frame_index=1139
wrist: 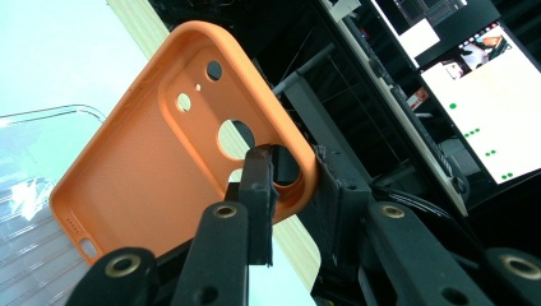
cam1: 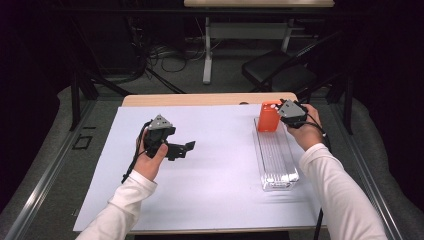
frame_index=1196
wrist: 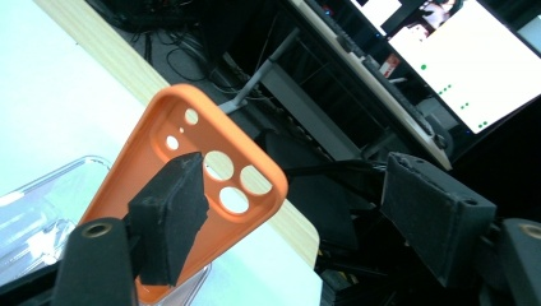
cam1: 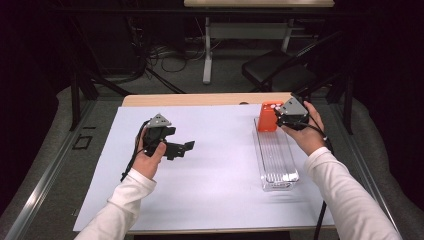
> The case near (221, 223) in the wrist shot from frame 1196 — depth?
15.0 cm.
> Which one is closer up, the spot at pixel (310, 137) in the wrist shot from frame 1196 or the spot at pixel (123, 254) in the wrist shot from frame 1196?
The spot at pixel (123, 254) in the wrist shot from frame 1196.
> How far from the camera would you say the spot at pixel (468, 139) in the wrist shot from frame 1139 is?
122.2 cm.
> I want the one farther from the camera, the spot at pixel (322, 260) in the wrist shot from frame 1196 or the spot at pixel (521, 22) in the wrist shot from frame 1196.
The spot at pixel (521, 22) in the wrist shot from frame 1196.
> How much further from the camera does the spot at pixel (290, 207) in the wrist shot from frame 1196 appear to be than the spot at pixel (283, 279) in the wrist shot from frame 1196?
12.4 cm.
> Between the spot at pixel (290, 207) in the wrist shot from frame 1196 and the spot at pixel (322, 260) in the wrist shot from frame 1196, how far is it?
78.3 cm.
